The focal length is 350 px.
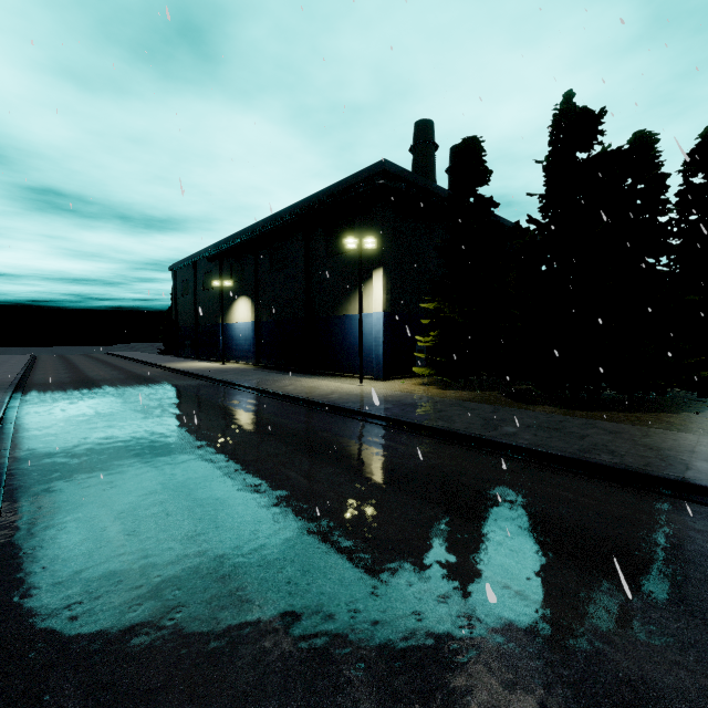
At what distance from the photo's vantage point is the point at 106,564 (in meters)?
5.44

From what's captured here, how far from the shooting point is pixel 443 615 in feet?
14.5

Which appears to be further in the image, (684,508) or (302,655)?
(684,508)

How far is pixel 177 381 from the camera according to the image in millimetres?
28000

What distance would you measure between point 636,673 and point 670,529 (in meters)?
3.87

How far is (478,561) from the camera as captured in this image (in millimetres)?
5473

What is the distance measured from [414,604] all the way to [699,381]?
22171mm

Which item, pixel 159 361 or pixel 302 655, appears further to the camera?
pixel 159 361

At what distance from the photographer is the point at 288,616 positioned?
4.41m

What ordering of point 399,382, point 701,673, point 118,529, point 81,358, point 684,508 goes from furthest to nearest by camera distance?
point 81,358 > point 399,382 > point 684,508 > point 118,529 > point 701,673

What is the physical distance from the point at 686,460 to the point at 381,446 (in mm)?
7953

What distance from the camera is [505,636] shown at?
4102 mm

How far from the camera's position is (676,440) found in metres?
10.8

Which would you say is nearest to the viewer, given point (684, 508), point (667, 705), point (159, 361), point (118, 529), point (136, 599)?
point (667, 705)

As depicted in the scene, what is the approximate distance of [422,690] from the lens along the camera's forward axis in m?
3.48

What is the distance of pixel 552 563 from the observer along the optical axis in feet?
17.8

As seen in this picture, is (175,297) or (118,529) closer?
(118,529)

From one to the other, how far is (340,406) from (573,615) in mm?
12312

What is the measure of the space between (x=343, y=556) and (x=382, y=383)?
20143 mm

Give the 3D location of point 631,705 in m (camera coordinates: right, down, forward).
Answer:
(2.61, 3.31, 3.34)

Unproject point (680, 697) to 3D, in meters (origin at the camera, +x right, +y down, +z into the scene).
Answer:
(3.14, 3.30, 3.40)

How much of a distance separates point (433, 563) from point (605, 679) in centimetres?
228

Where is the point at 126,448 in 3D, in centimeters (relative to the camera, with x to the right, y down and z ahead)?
(-714, 297, 1112)
